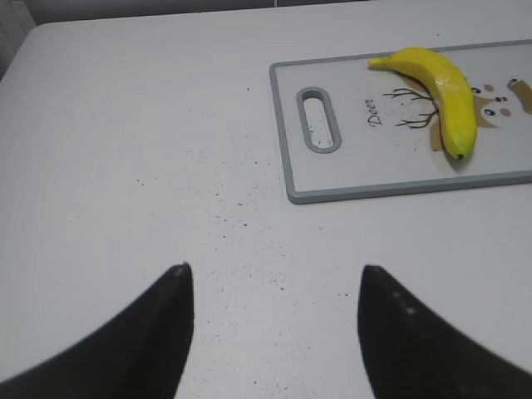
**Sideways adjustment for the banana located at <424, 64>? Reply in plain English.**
It comes to 6.9 inches to the right.

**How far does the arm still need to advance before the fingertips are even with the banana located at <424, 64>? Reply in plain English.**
Approximately 15.6 inches.

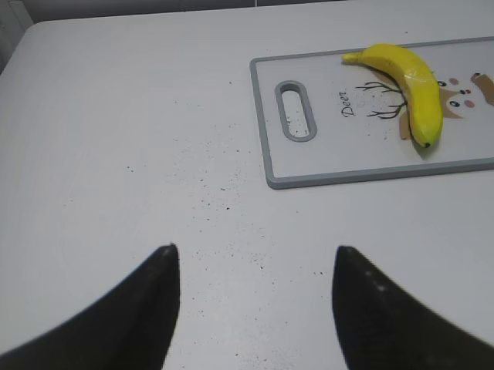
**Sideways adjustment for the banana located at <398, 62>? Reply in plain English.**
It comes to 7.1 inches to the right.

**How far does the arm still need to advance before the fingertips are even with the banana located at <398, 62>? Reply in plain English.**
Approximately 15.3 inches.

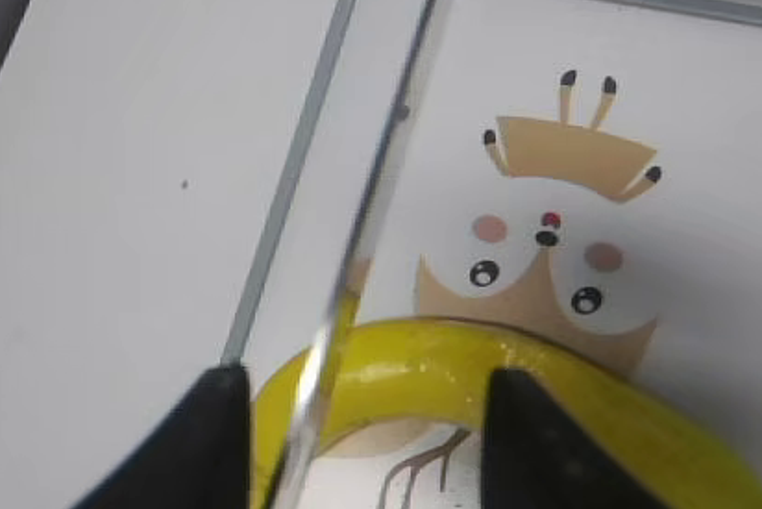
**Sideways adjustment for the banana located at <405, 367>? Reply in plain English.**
It comes to 0.6 inches to the right.

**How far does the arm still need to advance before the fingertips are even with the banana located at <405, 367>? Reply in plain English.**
Approximately 6.5 inches.

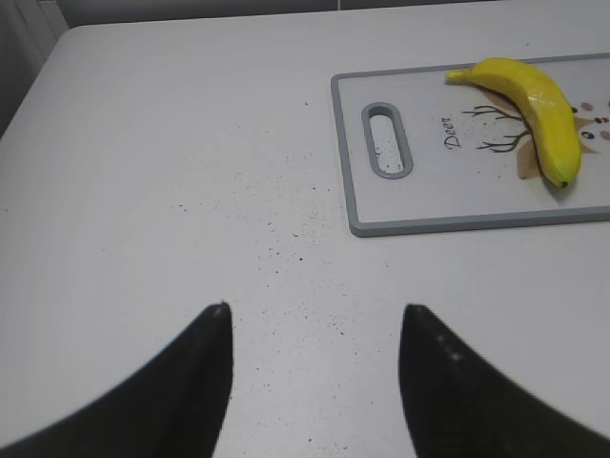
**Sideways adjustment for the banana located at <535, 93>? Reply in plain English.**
It comes to 8.3 inches to the right.

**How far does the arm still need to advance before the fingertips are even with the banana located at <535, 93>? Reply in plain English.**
Approximately 14.2 inches.

